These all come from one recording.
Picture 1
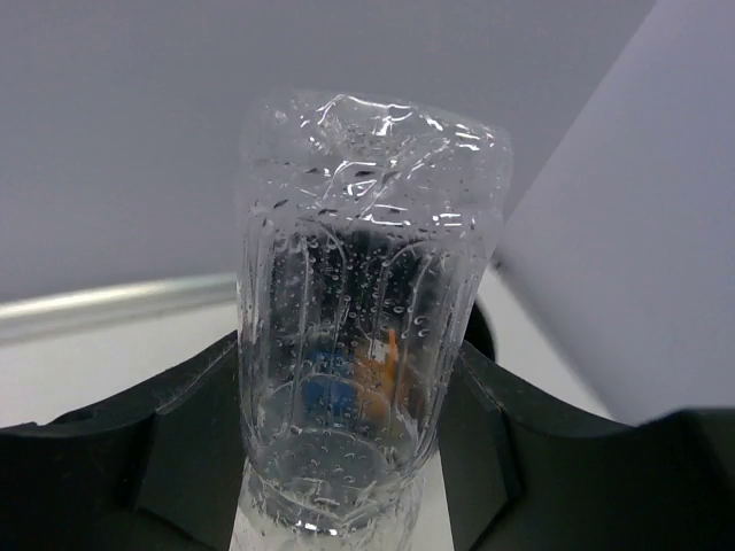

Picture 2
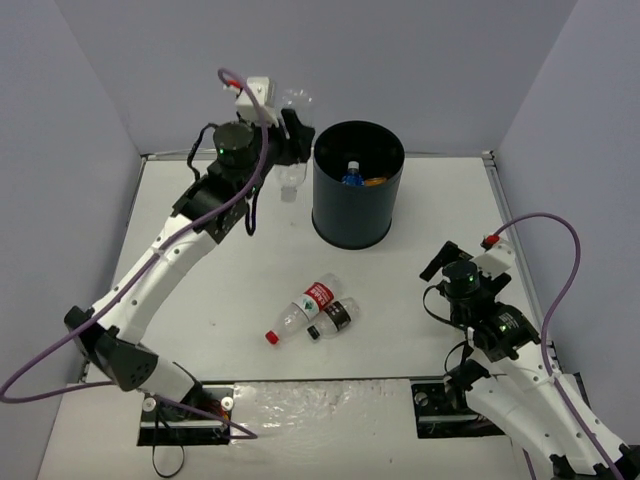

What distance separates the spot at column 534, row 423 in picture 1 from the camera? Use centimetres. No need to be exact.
Roughly 7cm from the viewpoint.

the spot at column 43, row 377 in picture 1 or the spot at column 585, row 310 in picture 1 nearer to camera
The spot at column 43, row 377 in picture 1, I think.

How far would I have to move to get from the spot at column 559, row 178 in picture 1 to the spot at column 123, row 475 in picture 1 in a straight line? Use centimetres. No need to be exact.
Close to 83cm.

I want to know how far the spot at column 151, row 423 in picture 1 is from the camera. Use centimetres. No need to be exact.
It's roughly 7cm from the lens.

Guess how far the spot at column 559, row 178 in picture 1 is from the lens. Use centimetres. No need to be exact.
Roughly 78cm from the viewpoint.

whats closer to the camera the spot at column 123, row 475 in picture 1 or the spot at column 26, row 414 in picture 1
Looks like the spot at column 123, row 475 in picture 1.

